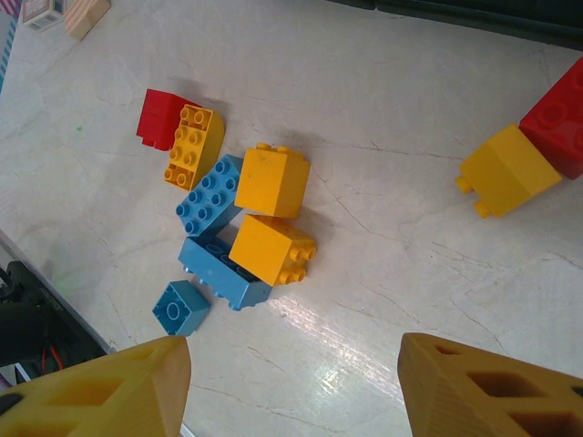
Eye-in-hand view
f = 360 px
Say right or left: where is the yellow brick located at (506, 170) relative to the gripper jaws in the photo?
Answer:
right
Is the direct distance between the red lego located at (158, 123) and the gripper's fingertips at most 10 cm? Answer yes or no.
Answer:
No
Which vertical direction in the frame gets the smooth blue brick located at (180, 309) over to the red lego located at (158, 123)?
Answer:
up
